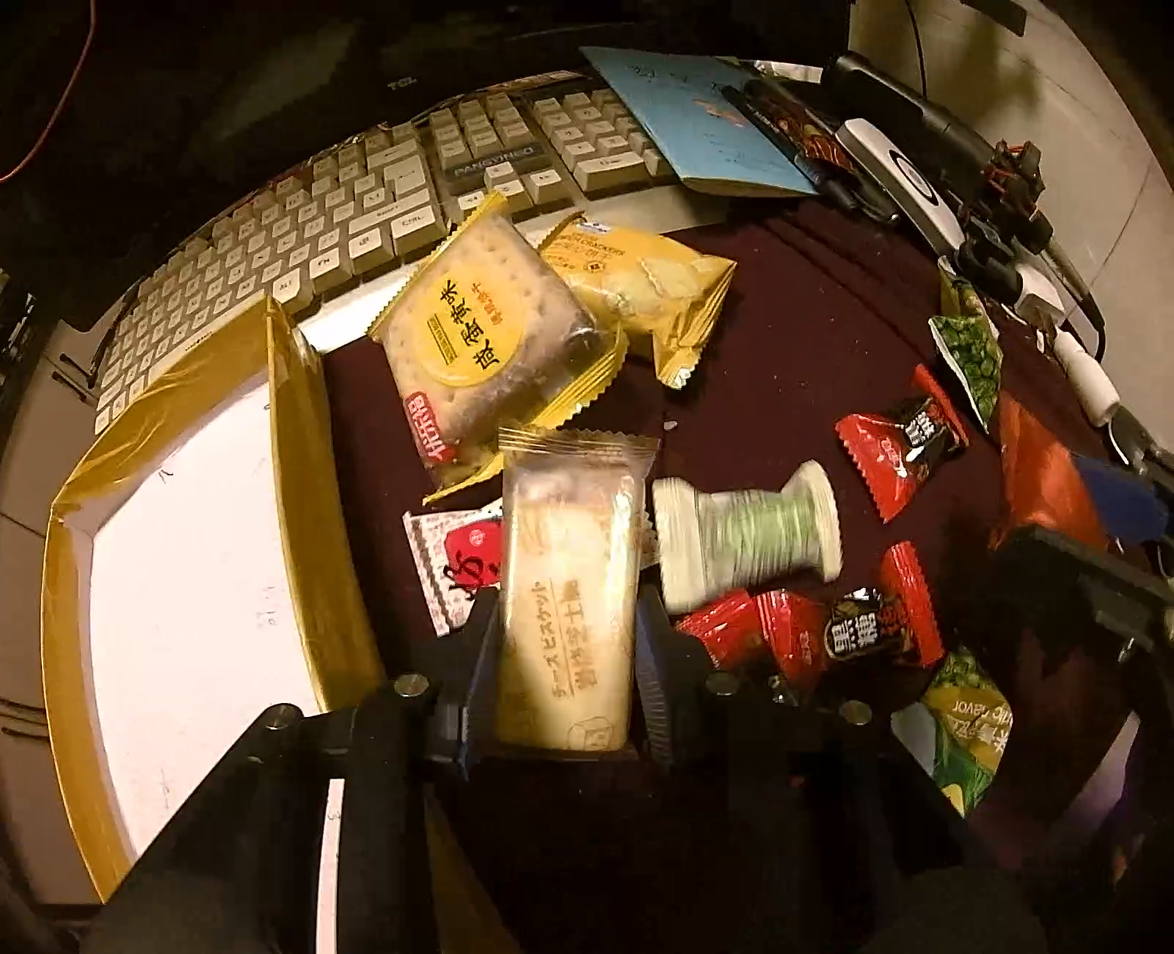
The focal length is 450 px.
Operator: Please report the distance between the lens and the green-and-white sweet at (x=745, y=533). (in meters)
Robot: 0.113 m
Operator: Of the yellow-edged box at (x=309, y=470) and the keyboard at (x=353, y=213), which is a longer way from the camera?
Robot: the keyboard
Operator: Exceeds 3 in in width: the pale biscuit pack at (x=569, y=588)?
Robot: nope
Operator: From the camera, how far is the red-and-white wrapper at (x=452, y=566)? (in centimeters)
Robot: 12.8 cm
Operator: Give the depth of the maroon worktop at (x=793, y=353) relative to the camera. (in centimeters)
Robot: 15.3 cm
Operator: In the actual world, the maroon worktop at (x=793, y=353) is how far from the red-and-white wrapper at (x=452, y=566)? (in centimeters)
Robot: 14.4 cm
